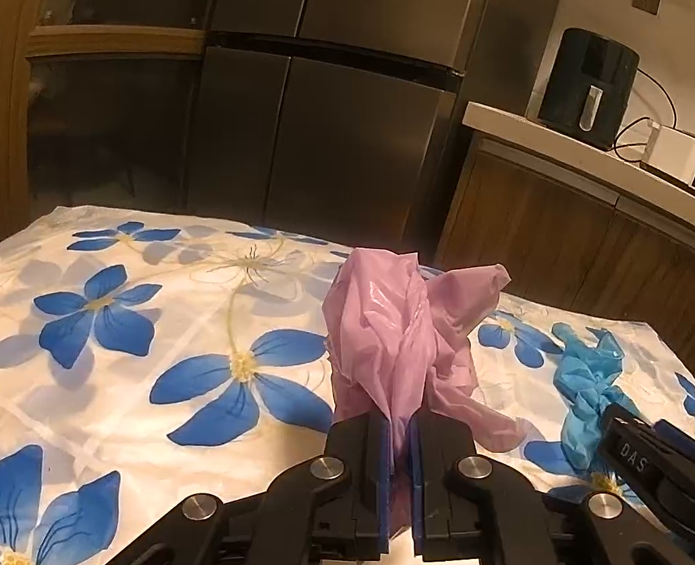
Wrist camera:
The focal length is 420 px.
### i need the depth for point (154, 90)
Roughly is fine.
99 centimeters

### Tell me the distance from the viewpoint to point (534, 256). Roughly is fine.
78 centimeters

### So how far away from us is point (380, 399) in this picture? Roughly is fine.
10 centimeters

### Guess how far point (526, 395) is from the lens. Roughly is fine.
25 centimeters

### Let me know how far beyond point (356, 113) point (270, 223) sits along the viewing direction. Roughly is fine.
21 centimeters

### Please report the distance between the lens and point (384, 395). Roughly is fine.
10 centimeters

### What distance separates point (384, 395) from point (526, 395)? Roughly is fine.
19 centimeters

